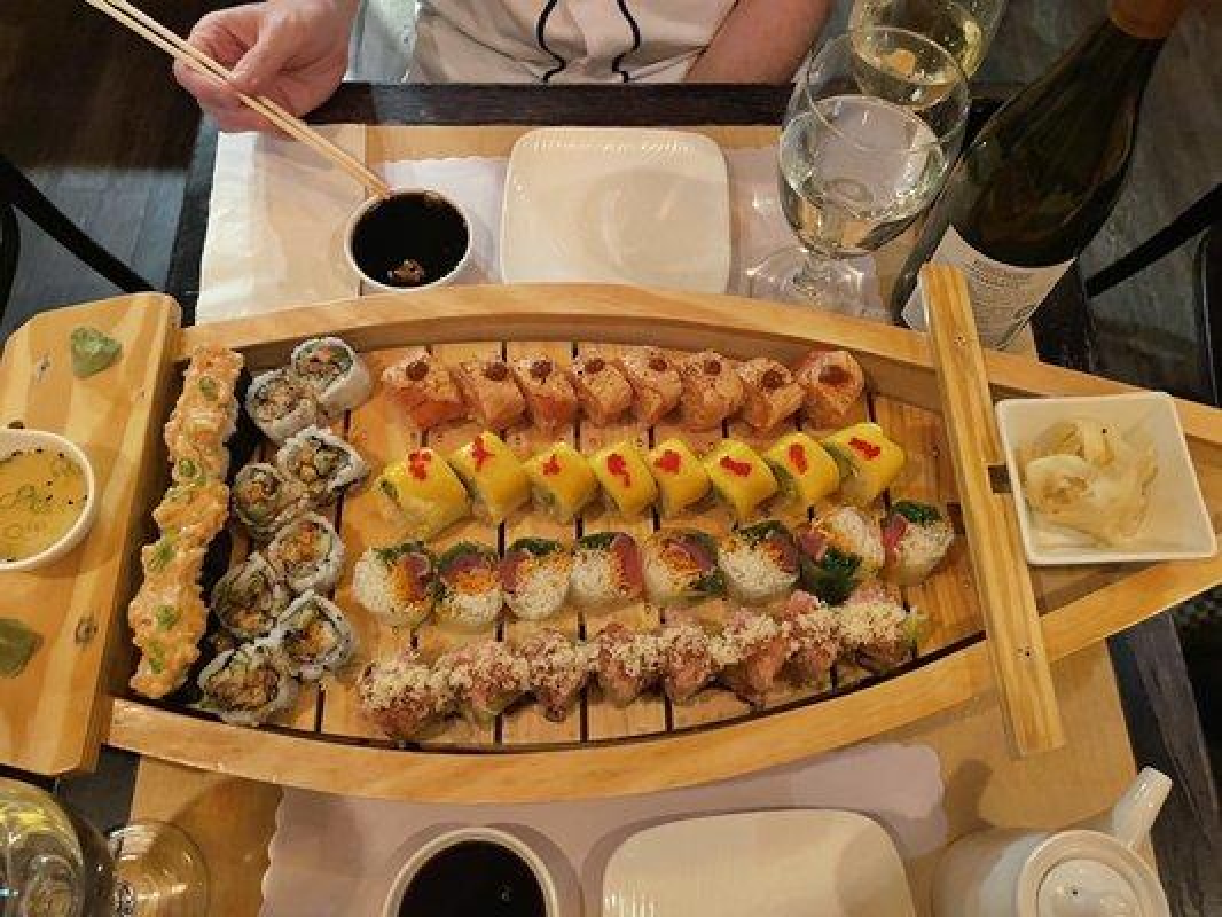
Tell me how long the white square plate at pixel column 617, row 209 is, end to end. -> 5.6 inches.
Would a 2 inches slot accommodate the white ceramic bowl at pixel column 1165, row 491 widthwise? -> No.
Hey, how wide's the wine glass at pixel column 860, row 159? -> 3.8 inches.
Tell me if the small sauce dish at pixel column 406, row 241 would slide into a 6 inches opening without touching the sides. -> Yes.
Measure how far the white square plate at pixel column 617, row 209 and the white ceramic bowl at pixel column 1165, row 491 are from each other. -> 15.0 inches.
